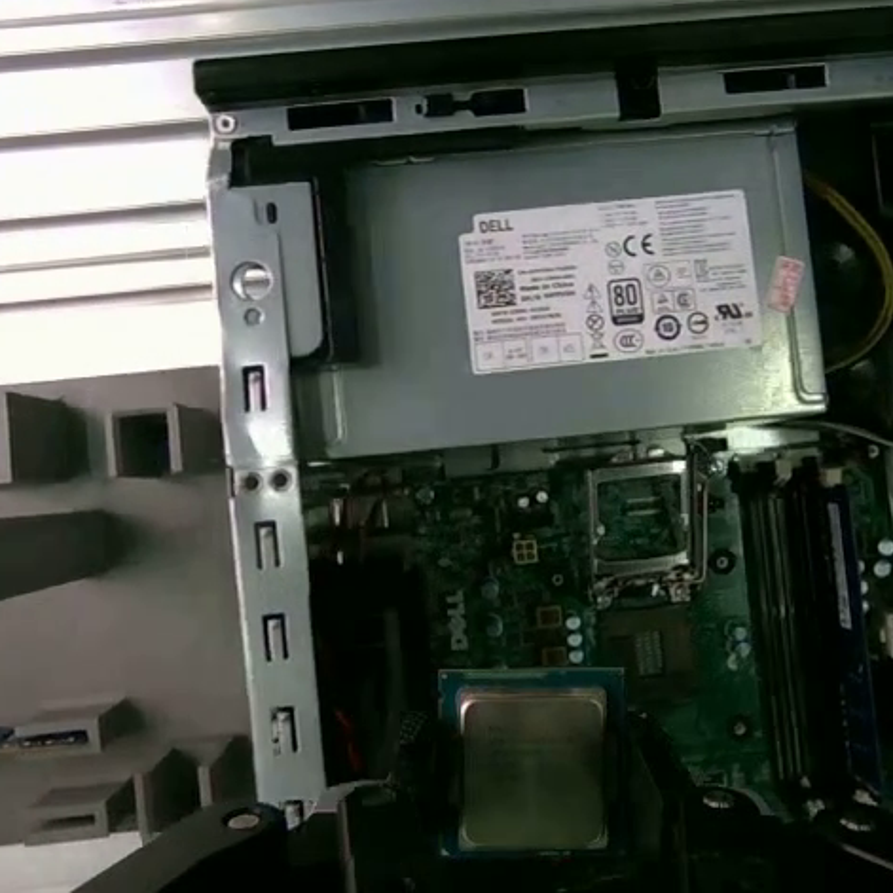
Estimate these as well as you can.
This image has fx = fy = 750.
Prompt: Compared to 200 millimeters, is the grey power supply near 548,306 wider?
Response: No

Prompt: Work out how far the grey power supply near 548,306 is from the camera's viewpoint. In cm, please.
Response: I'd say 19.8 centimeters.

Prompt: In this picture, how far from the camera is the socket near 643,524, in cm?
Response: I'd estimate 33.9 centimeters.

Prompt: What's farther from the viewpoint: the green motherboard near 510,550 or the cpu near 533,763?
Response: The green motherboard lies farther out.

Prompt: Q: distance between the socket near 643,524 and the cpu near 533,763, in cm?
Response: roughly 20.5 centimeters

